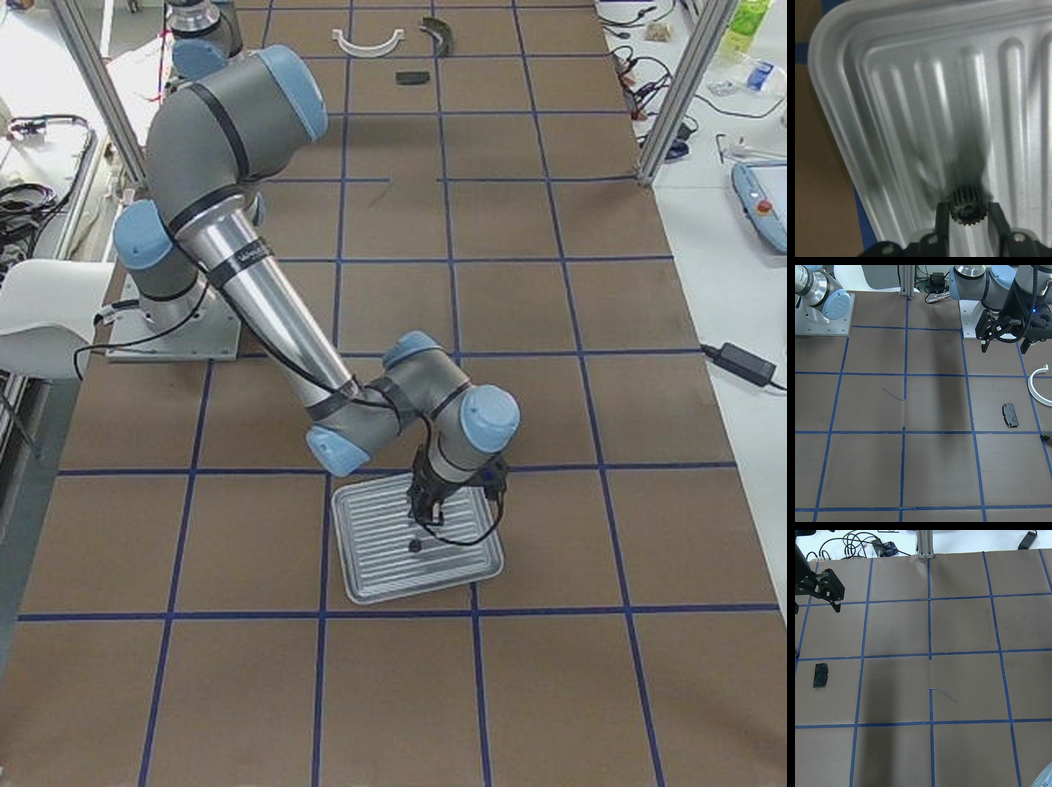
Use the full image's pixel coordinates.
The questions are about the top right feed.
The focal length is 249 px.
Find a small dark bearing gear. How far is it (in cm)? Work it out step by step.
Position in the image: (966, 202)
Edges: (965, 185), (970, 224)
Span in pixels = √((970 - 965)² + (224 - 185)²) = 39 px
Actual span ≈ 2.2 cm
Depth = focal length × actual span / span in pixels = 249 × 2.2 / 39 = 14.0 cm
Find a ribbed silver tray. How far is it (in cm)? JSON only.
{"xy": [885, 107], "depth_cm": 12.6}
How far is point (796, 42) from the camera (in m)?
0.11
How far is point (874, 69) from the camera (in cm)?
11.8
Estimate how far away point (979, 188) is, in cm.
15.0
